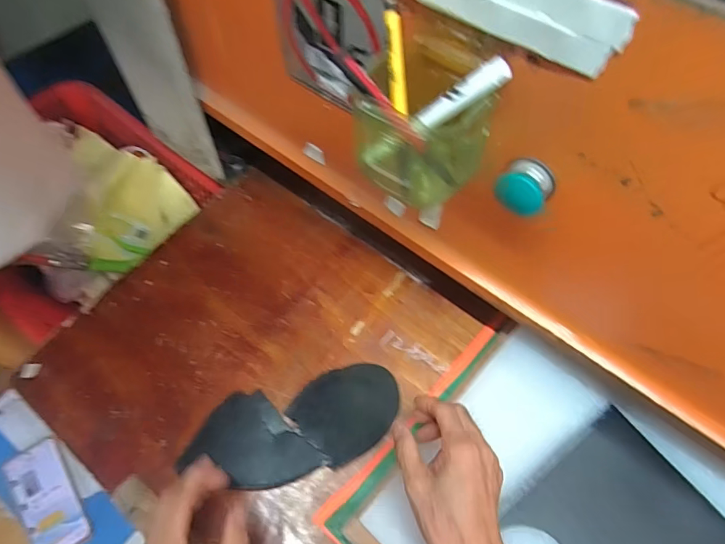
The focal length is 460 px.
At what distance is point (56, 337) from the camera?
0.578 meters

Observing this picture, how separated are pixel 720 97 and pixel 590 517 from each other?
15.82 inches

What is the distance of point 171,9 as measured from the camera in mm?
478

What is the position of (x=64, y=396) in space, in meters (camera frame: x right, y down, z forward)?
(-0.354, 0.148, 0.541)

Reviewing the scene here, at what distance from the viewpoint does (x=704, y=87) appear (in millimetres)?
239

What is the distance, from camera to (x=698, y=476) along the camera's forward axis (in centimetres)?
46.8

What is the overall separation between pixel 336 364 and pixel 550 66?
0.399m

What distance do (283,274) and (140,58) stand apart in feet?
1.095

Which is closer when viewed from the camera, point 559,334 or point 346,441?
point 559,334

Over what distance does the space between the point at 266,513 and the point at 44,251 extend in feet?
1.826

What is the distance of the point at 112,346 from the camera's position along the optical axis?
0.568 meters

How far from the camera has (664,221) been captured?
308 mm

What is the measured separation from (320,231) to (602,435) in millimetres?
431

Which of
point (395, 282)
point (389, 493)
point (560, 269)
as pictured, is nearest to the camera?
point (560, 269)

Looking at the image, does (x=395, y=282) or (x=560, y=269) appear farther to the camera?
(x=395, y=282)

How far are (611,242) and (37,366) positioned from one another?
2.112ft

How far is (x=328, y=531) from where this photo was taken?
0.478 meters

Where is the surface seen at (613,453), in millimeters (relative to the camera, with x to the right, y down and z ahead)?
(265, 192, 480)

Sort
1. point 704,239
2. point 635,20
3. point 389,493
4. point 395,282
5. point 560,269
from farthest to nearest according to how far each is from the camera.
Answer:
point 395,282, point 389,493, point 560,269, point 704,239, point 635,20

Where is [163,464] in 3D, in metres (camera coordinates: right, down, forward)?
(-0.220, 0.213, 0.502)

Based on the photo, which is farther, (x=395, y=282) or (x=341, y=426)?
(x=395, y=282)

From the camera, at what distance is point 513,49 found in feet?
0.956

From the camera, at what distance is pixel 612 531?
1.482ft
